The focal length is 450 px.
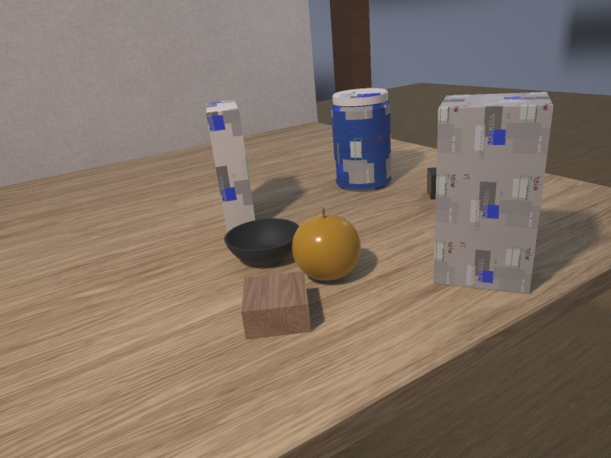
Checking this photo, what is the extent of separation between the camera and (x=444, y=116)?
377mm

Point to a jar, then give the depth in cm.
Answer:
(362, 139), 66.3 cm

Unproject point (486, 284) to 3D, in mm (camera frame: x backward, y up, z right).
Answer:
(-424, -52, 169)

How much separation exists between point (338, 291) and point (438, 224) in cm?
11.5

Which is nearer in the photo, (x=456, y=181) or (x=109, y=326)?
(x=456, y=181)

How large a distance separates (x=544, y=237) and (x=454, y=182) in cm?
18.7

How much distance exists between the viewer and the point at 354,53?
86.11 inches

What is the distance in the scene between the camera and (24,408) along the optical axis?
339 millimetres

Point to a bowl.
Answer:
[260,240]

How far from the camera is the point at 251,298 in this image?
0.40 metres

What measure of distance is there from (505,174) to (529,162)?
0.065 ft

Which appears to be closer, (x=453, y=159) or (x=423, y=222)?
(x=453, y=159)

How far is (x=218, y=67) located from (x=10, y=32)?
0.41 metres

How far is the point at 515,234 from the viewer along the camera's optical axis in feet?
1.30

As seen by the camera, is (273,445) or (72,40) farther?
(72,40)

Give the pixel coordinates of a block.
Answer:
(275, 305)

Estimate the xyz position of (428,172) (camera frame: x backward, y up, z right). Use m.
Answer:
(-0.658, 0.082, 0.178)

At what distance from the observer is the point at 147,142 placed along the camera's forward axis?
1043 mm

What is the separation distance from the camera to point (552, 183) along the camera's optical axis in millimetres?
661

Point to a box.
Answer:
[230,162]

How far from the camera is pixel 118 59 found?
3.155ft
